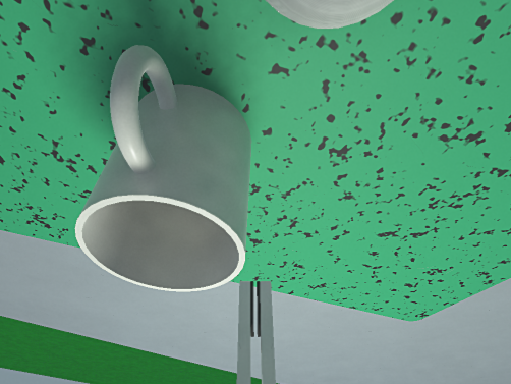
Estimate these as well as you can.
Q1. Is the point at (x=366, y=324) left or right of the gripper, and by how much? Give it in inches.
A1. Right by 6.6 inches

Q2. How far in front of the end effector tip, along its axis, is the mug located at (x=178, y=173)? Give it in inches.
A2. 1.8 inches

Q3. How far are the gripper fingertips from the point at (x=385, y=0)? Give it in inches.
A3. 4.1 inches

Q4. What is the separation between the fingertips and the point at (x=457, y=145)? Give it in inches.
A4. 7.0 inches

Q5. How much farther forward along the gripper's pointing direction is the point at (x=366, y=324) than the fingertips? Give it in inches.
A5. 4.8 inches

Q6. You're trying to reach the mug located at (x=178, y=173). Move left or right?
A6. Left

